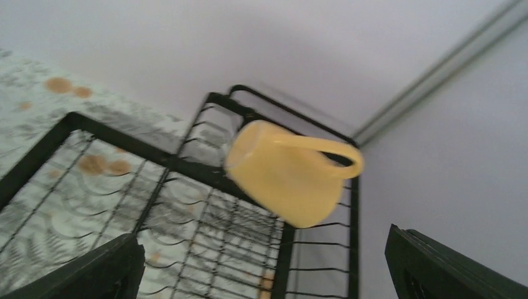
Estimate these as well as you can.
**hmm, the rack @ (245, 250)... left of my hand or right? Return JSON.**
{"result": "left"}

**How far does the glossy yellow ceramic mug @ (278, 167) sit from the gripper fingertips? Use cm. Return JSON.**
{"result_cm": 14.6}

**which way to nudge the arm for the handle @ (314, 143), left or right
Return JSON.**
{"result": "right"}

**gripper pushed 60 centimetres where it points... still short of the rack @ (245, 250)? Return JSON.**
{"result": false}

